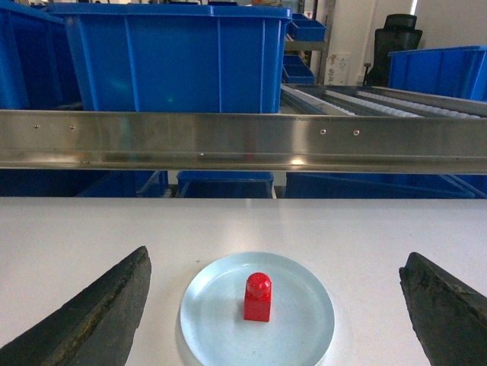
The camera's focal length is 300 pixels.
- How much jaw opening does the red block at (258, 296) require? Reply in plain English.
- The true width of the red block at (258, 296) is 30 mm.
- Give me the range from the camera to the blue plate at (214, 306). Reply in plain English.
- In camera coordinates, the blue plate at (214, 306) has a depth of 375 mm.
